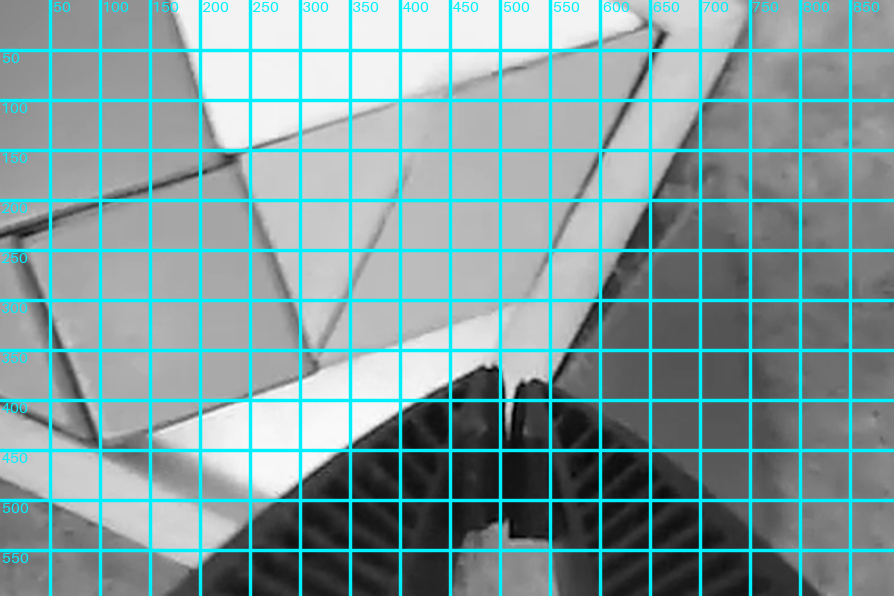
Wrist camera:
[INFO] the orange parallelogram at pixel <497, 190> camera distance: 6 inches
